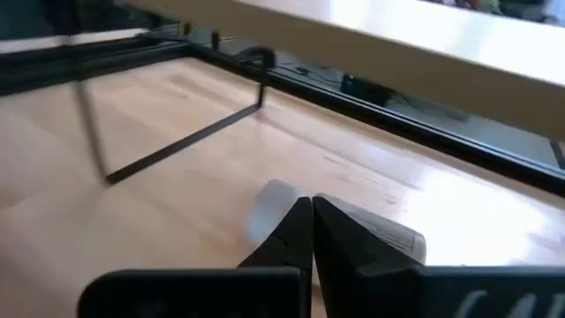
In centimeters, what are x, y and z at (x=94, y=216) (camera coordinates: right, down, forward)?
(-12.6, 3.7, 18.5)

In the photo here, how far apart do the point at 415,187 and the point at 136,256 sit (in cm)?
22.9

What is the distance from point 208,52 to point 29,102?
0.239 m

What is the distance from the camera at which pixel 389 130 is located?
1.161 ft

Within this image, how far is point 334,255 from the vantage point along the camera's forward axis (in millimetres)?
73

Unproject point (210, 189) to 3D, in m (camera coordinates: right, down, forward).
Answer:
(-0.061, 0.023, 0.222)

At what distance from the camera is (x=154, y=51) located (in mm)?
417

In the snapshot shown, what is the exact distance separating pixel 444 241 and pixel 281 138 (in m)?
0.174

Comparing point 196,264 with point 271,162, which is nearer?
point 196,264

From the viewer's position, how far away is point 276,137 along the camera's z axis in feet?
0.990

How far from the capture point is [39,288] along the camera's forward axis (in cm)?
14.5

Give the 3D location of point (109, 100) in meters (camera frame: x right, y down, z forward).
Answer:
(-0.197, -0.065, 0.311)

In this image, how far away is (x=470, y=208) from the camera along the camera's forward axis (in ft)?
0.801

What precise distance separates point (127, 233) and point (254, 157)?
0.398 feet

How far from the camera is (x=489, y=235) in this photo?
8.65 inches

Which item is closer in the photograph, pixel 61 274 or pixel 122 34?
pixel 61 274

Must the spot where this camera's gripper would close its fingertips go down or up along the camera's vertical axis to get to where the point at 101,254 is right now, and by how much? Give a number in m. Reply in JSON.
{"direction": "down", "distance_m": 0.037}

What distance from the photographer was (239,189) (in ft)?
0.744

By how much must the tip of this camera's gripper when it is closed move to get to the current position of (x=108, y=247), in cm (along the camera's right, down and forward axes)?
(-11.8, 3.4, 6.0)

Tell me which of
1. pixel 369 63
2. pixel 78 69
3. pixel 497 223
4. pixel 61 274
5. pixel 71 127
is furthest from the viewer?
pixel 78 69

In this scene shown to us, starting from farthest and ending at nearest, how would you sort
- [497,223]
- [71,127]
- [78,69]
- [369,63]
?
[78,69] → [71,127] → [497,223] → [369,63]

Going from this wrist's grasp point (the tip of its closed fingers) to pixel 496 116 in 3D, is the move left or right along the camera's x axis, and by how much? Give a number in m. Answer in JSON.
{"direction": "right", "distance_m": 0.037}

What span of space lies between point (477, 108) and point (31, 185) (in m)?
0.263

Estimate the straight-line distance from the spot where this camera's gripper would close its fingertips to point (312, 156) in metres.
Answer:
0.174

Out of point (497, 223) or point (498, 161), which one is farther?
point (498, 161)

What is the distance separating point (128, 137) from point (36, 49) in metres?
0.227

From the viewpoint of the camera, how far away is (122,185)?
0.692 feet
